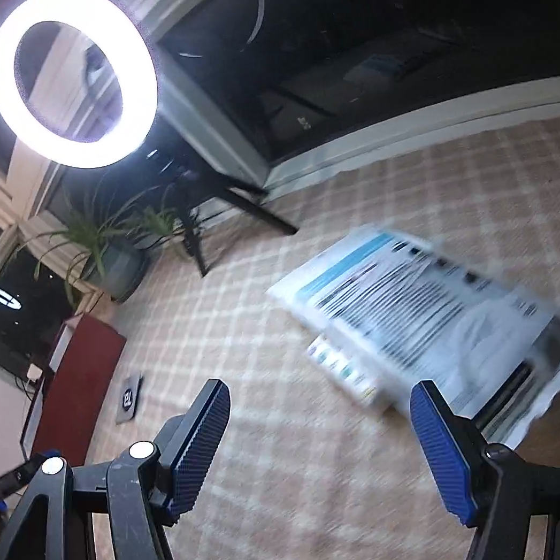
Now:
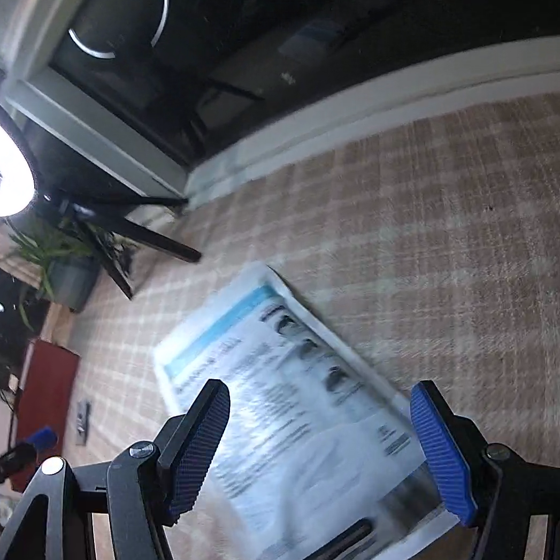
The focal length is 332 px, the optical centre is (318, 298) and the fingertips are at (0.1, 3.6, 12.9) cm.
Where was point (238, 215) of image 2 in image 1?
[334, 196]
